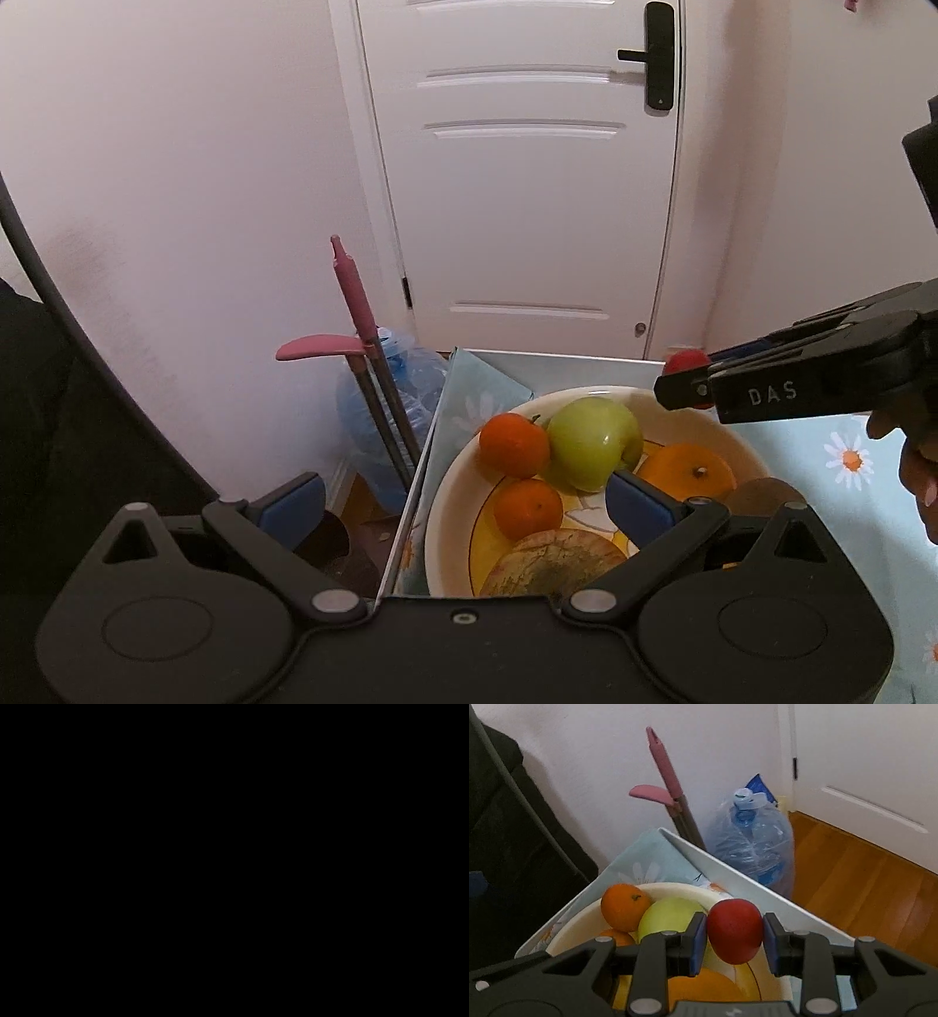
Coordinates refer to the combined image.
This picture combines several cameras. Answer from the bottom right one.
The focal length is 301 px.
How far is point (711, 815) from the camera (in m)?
1.082
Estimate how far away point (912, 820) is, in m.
1.003
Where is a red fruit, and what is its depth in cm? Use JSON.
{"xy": [734, 935], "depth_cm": 12.6}
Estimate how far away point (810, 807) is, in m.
1.366
